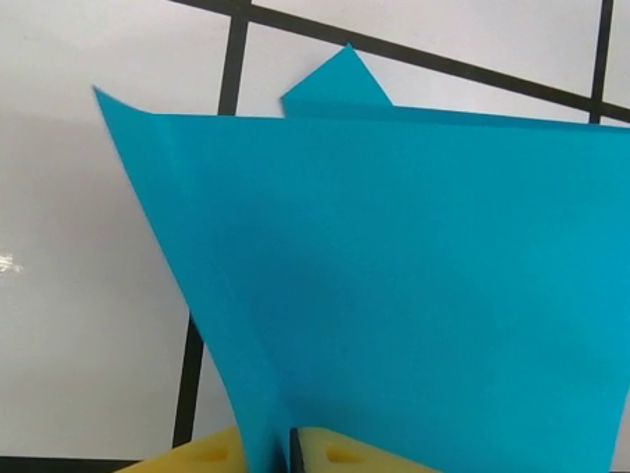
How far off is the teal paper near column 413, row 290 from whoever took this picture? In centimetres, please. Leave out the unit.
13.2
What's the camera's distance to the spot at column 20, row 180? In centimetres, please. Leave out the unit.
10.3
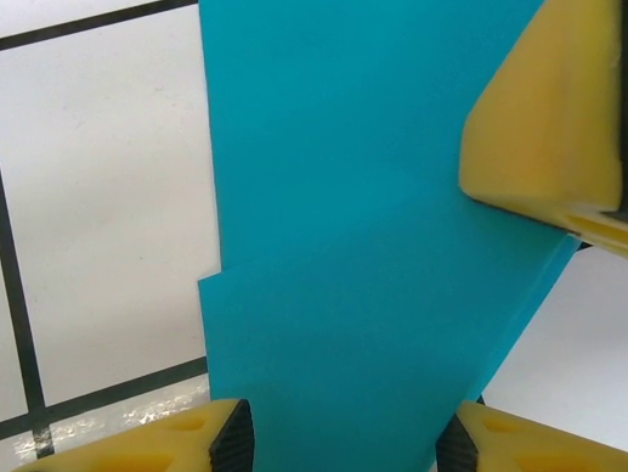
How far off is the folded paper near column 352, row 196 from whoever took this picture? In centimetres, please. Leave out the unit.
12.3
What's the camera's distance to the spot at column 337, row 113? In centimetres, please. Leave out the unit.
13.0
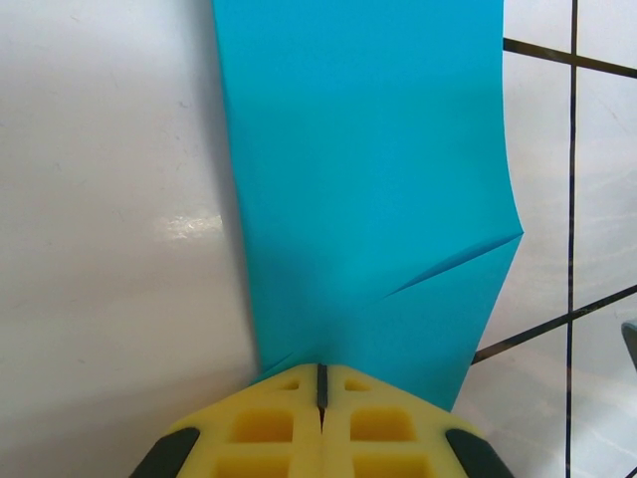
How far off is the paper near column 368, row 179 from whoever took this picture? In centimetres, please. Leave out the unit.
10.0
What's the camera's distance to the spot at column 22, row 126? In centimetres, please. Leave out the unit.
6.3
